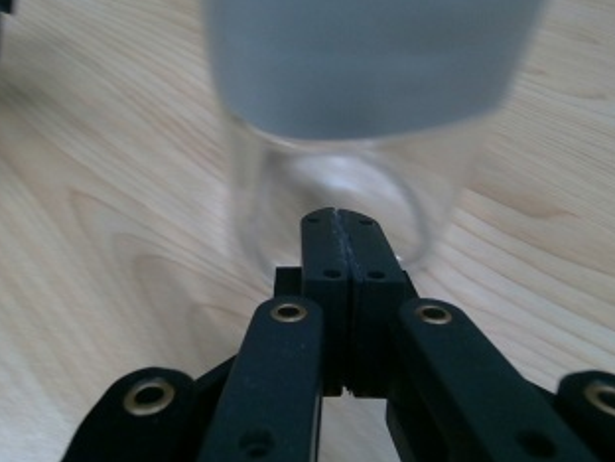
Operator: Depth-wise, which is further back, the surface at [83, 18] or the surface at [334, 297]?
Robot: surface at [83, 18]
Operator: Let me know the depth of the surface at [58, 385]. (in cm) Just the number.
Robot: 12.6
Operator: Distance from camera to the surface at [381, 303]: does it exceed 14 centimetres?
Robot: nope
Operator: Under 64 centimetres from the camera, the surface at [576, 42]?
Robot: yep
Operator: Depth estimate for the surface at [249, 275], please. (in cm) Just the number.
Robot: 15.3
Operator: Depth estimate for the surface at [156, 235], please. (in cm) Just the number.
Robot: 16.2
